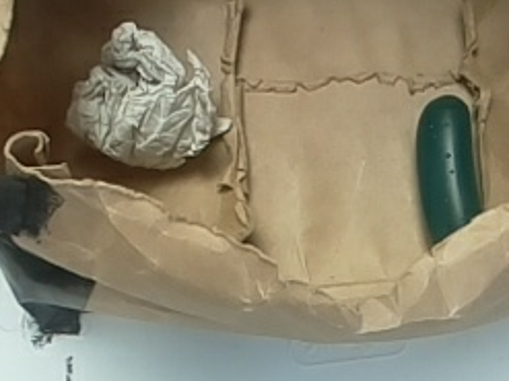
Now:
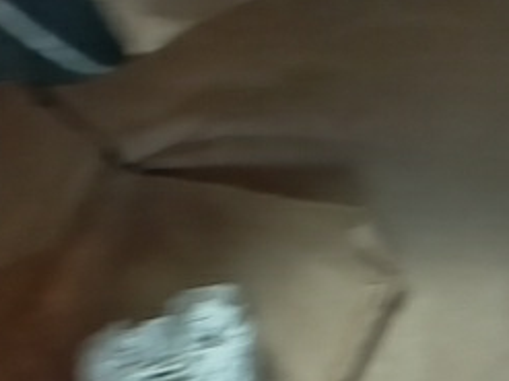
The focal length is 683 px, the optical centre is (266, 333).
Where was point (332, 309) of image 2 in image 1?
[207, 30]
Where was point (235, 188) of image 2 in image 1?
out of view
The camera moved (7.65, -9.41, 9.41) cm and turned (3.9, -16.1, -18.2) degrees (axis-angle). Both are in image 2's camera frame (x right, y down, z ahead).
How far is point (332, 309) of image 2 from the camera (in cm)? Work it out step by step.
Match in image 1: (207, 30)
Lens distortion: small
Corrected for the turn = (207, 30) rotated by (-3.9, 16.1, 18.2) degrees = (489, 102)
Shift in y = 102 - 309 = -207 px
Pixels from centre = 102 - 333 = -231 px
Depth = (focal length × move down - pixels from centre × move ahead) / shift = (683 × (-9.41) - (-231) × 9.41) / (-207) = (-6427.03 - (-2173.71)) / (-207) = -4253.32 / (-207) = 20.5 cm
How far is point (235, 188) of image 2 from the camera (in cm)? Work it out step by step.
Match in image 1: out of view, so can't triangulate
Depth by eye ≈ 21.2 cm
